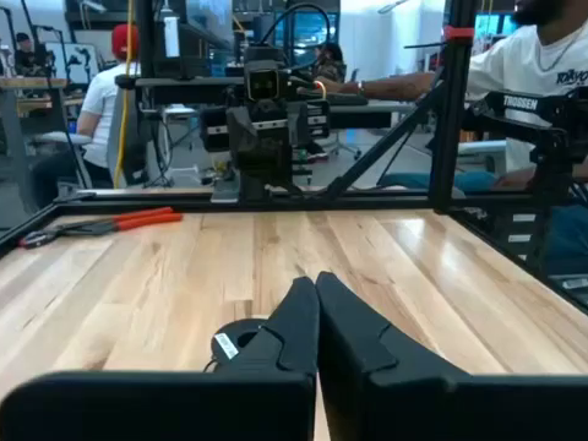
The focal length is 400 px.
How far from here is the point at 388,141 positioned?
2.506ft

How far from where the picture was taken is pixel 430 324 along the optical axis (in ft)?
1.401

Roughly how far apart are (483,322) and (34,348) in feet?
1.503

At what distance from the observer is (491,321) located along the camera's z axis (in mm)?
432

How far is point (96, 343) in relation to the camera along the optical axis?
38.3cm

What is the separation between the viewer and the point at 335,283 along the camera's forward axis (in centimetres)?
9.6

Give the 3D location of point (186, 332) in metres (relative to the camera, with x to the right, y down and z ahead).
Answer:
(-0.111, 0.116, 0.404)

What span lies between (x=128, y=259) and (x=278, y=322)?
546 millimetres

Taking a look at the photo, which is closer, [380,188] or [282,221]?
[282,221]

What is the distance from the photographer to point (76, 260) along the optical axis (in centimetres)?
55.8

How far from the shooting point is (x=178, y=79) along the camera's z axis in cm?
108.1

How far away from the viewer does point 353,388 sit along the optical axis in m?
0.068

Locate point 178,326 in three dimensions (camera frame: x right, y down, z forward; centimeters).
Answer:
(-12.2, 11.2, 41.3)

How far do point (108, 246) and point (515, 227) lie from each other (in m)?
0.774

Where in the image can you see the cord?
[235, 339]

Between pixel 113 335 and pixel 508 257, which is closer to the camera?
pixel 113 335

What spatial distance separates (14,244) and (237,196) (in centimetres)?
38.3

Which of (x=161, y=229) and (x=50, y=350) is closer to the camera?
(x=50, y=350)
